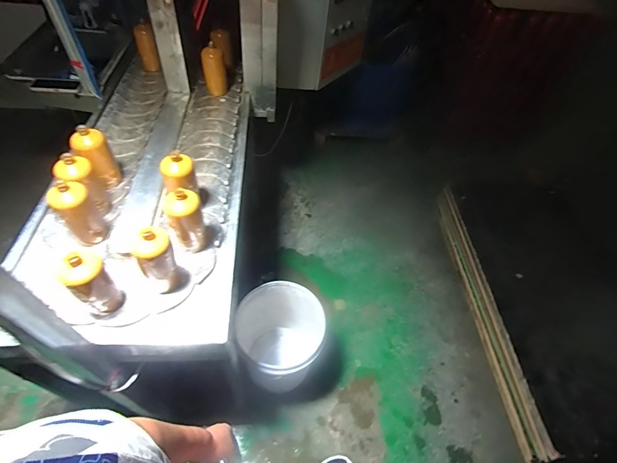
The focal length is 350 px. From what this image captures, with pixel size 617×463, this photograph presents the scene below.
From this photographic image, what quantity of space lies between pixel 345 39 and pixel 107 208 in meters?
1.265

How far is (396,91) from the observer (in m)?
2.159

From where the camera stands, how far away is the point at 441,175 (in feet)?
7.071

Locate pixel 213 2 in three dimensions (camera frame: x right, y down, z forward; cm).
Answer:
(-45.6, -110.3, 169.1)

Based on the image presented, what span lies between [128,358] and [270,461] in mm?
721

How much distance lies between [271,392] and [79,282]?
34.12 inches

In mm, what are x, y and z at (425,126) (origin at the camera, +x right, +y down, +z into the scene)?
(724, -651, 2179)

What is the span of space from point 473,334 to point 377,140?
1308 millimetres

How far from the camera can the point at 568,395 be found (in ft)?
3.888

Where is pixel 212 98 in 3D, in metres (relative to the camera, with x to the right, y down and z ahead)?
(-0.371, -0.516, 1.364)

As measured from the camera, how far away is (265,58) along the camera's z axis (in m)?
1.303

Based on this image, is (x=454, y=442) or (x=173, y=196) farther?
(x=454, y=442)

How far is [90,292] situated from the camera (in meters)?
0.778

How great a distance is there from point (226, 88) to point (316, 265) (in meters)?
0.904

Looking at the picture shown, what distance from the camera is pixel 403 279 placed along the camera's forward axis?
1.732 meters

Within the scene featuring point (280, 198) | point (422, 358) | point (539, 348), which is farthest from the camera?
point (280, 198)

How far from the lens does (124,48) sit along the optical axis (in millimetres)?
1518

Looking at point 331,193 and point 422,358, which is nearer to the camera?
point 422,358

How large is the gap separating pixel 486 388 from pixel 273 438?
0.861 m

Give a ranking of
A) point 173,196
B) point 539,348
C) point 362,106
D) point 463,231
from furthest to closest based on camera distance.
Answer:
point 362,106 > point 463,231 > point 539,348 > point 173,196

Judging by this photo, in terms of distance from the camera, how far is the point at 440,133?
2153 mm

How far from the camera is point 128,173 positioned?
1.071m

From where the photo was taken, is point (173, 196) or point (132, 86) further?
point (132, 86)
